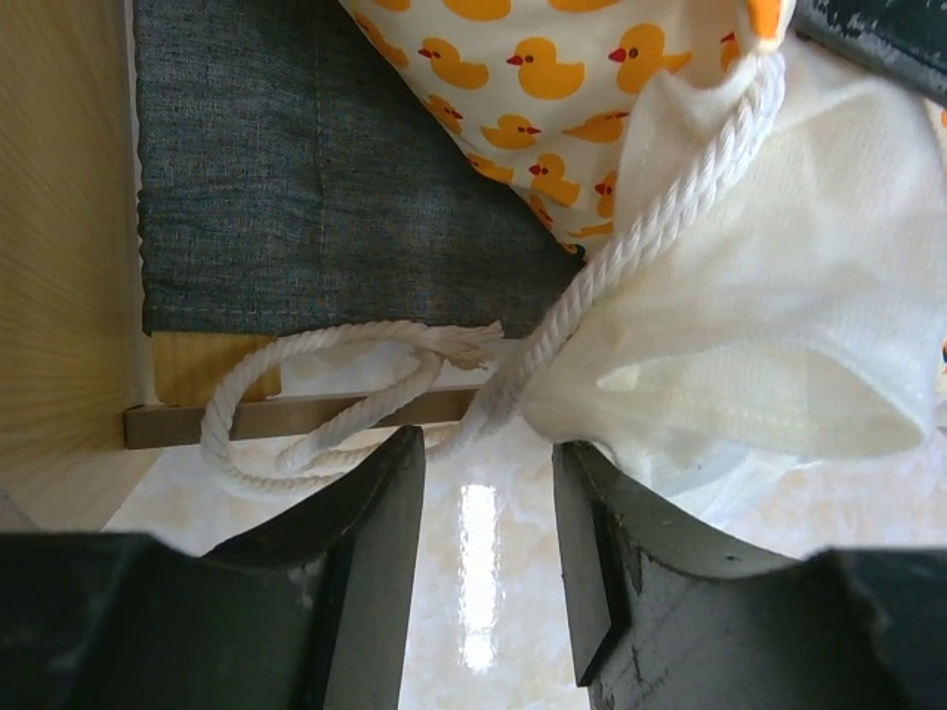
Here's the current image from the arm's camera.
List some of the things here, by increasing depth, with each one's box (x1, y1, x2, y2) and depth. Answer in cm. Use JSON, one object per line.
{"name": "white cloth", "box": [524, 38, 947, 515], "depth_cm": 9.8}
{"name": "white rope", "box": [201, 53, 786, 496], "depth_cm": 10.0}
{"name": "duck print fabric", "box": [343, 0, 793, 254], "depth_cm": 13.8}
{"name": "wooden board", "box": [124, 388, 478, 450], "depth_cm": 14.1}
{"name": "wooden board", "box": [152, 331, 281, 407], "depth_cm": 15.6}
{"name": "dark denim fabric", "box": [135, 0, 580, 337], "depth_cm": 17.4}

